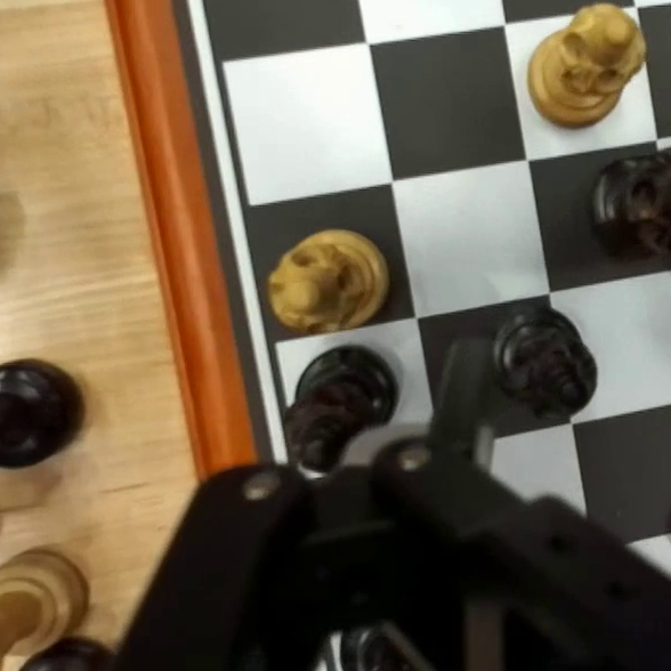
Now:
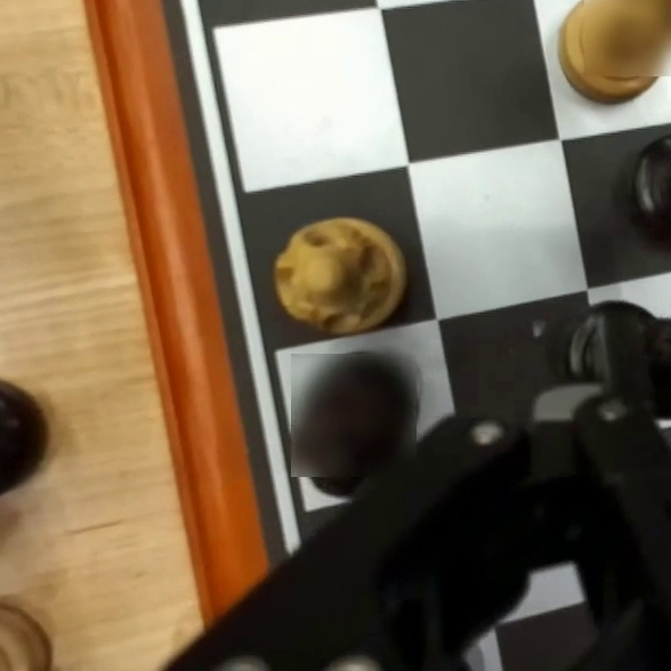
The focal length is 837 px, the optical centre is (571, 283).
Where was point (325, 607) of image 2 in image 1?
on the gripper
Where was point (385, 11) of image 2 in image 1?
[372, 46]
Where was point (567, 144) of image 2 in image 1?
[534, 164]
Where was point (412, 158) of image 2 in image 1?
[396, 176]
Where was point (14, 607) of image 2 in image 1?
[57, 553]
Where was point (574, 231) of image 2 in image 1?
[538, 241]
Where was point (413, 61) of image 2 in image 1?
[398, 90]
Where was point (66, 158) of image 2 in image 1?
[98, 170]
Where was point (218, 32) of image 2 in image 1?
[227, 65]
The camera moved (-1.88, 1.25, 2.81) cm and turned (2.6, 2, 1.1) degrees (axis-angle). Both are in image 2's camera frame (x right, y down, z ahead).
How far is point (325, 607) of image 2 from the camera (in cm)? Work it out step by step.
Match in image 1: it moves with the camera, so can't triangulate
Depth by eye ≈ 8.6 cm
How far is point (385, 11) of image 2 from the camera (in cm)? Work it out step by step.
Match in image 1: (372, 46)
Lens distortion: small
Without the rotation = (372, 46) rotated by (-2.6, -2, -1.1) degrees = (339, 89)
Parallax in y = 89 − 11 = 78 px
Pixels from centre = 89 − 283 = -194 px
Depth = (focal length × move down − pixels from centre × move ahead) / parallax = (837 × 1.25 − (-194) × 2.81) / 78 = (1046.25 − (-545.14)) / 78 = 1591.39 / 78 = 20.4 cm
